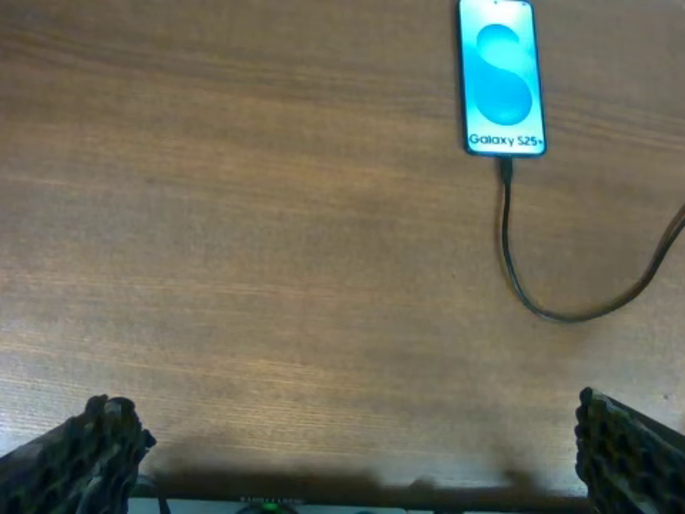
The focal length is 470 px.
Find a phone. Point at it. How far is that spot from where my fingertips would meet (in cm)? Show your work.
Where the fingertips would meet: at (358, 422), depth ≈ 9.5 cm
Phone: at (497, 27), depth ≈ 43.5 cm
Ahead = object depth − fingertip depth = 43.5 − 9.5 = 34.0 cm
Right of the fingertips ≈ 12.7 cm
Down from the fingertips ≈ -25.1 cm
Straight-line distance = √(ahead² + right² + down²) = √(34.0² + 12.7² + (-25.1)²) = 44.1 cm
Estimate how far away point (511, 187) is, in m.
0.417
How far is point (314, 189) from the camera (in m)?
0.390
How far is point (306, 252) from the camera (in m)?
0.380
